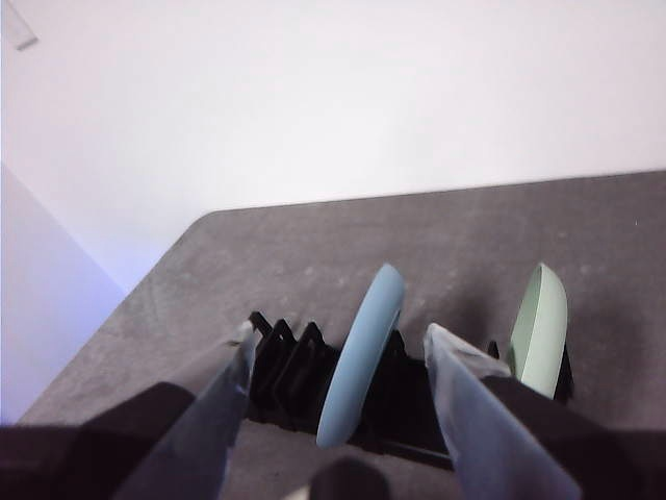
> quick check: the pale green plate seen at (541, 327) left or right of the tool tip
Right.
> quick check: the light blue plate seen at (363, 353) left or right of the tool tip
Right.
> Ignoring left-right and up-down, how far ahead of the fingers along the gripper's pointing direction is the light blue plate seen at (363, 353)? (in centimeters)
About 22.9 cm.
> What's the forward offset of the pale green plate seen at (541, 327) from the fingertips along the tool axis? (in centimeters)
About 17.3 cm.
